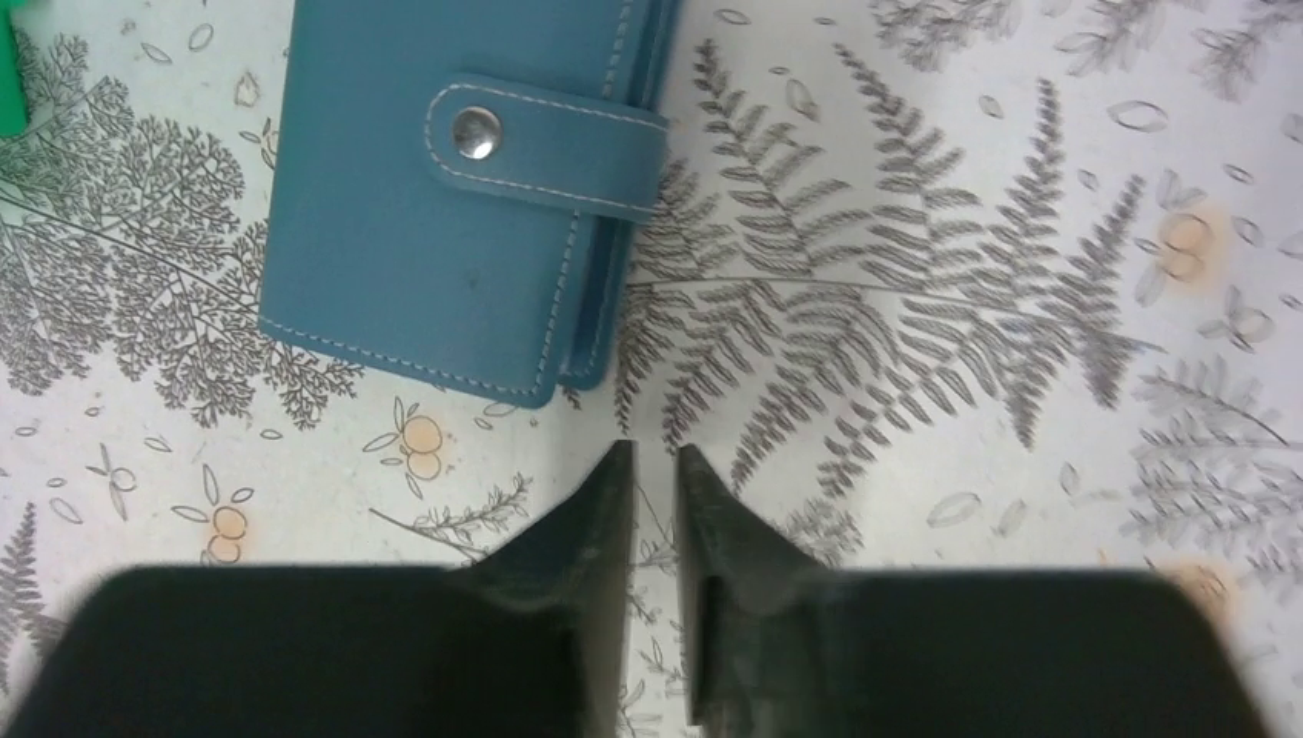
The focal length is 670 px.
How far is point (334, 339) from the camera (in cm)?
14.2
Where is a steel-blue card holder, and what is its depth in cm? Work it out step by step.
Position in the image: (449, 249)
Endpoints: (277, 167), (651, 209)
Apparent size = √((651 - 277)² + (209 - 167)²) = 376 px
Physical size ≈ 7.9 cm
Distance = focal length · physical size / apparent size = 670 · 7.9 / 376 = 14.1 cm
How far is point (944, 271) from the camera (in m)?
0.14
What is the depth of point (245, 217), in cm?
16.0
